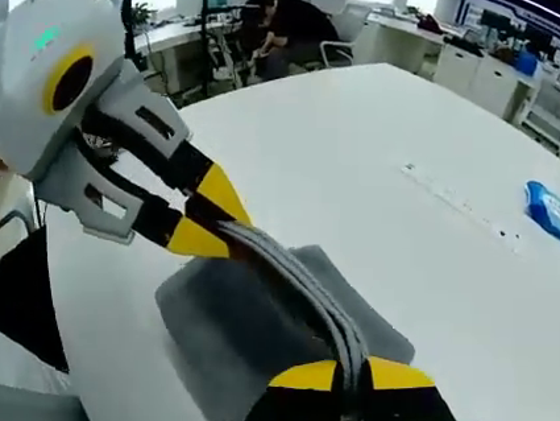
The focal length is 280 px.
Operator: Work out how far the surface at (137,209) is from the table seen at (343,152).
Robot: A straight line from the surface at (137,209) to the table seen at (343,152) would be 15.7 inches long.
Operator: Of the surface at (282,46) and the table seen at (343,152), which sits deeper in the scene?
Robot: Between the surface at (282,46) and the table seen at (343,152), the more distant from the lens is the surface at (282,46).
Operator: Please report the distance between the lens and the surface at (318,379).
Robot: From the viewpoint of this photo, the surface at (318,379) is 3.1 inches away.
Operator: Range to the surface at (469,157)?
Robot: From where the picture was taken, the surface at (469,157) is about 18.9 inches away.
